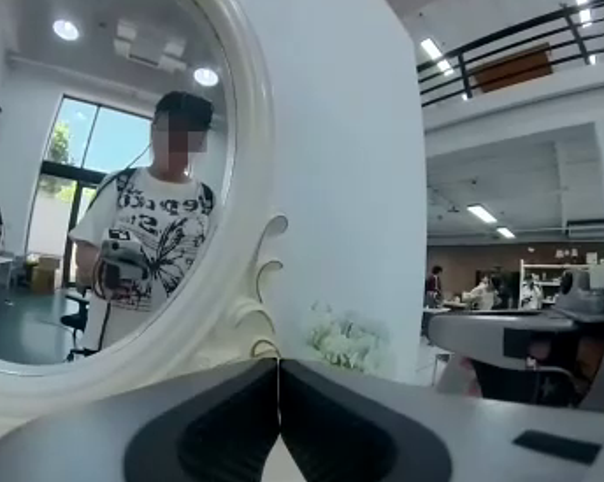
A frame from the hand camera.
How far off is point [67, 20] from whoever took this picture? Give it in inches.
7.9
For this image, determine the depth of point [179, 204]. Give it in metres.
0.306
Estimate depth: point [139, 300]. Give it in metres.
0.268
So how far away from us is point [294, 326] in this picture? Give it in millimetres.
403
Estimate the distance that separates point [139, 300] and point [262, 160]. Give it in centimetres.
23.4
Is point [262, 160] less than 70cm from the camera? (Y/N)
Y
